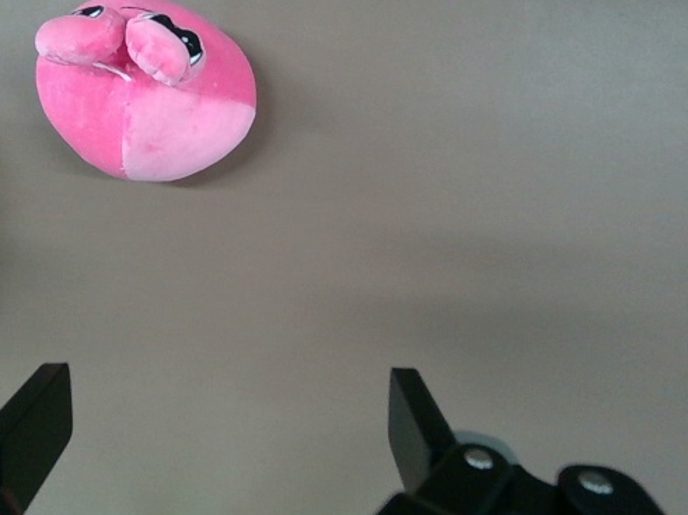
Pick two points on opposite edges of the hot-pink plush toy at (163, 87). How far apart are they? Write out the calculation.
Physical size ≈ 18.1 cm
Edges: (38, 87), (254, 87)
Apparent size = 254 - 38 = 216 px
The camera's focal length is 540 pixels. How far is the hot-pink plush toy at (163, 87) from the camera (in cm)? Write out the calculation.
Depth = focal length · physical size / apparent size = 540 · 18.1 / 216 = 45.2 cm
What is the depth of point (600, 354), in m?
0.579
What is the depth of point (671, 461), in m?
0.596
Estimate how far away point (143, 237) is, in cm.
56.8
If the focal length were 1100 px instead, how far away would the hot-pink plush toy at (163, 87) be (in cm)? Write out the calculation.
Depth = focal length · physical size / apparent size = 1100 · 18.1 / 216 = 92.2 cm
